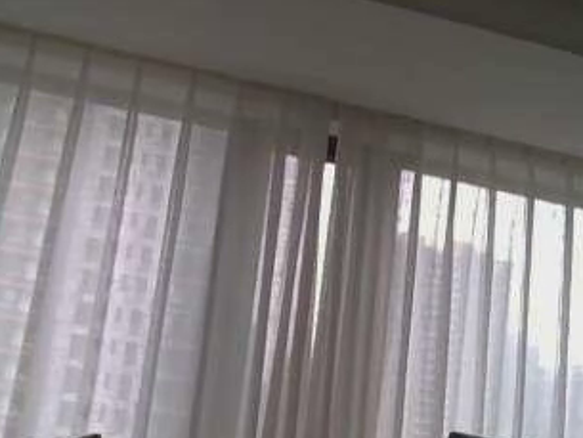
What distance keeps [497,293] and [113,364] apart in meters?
1.52

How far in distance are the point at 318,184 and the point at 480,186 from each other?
0.70 m

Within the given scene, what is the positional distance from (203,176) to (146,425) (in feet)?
2.96

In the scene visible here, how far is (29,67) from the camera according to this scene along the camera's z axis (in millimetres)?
2635

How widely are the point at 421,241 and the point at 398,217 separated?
5.20 inches

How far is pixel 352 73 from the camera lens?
2540 millimetres

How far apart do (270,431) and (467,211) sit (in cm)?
118.5

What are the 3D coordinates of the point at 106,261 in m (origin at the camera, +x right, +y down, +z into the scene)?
(-0.638, 0.144, 2.551)

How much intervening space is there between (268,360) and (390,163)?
0.93m

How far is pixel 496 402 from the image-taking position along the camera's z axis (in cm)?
289.5

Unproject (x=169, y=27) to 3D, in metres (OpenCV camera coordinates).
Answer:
(-0.383, -0.593, 2.372)

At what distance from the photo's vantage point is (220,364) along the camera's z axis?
259.1 cm

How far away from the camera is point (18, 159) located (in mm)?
2546

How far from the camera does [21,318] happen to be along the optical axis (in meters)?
2.42

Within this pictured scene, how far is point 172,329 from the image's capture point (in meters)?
2.57

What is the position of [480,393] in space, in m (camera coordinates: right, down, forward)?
(0.720, 0.666, 2.888)

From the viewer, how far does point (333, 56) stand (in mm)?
2426

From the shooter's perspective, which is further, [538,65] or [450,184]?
[450,184]

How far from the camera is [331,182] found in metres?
2.92
